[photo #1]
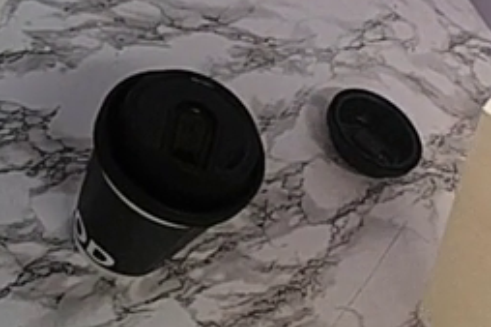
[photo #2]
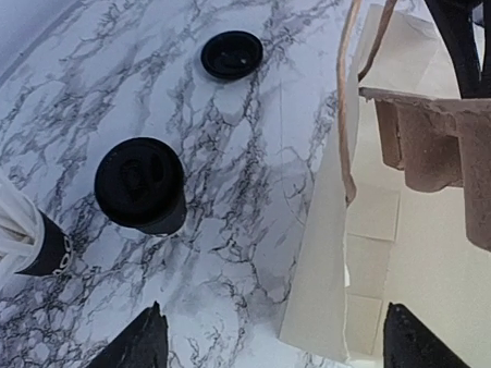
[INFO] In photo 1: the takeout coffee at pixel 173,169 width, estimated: 8.1 cm
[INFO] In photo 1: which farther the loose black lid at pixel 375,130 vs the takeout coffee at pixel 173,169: The loose black lid
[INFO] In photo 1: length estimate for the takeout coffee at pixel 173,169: 11.6 cm
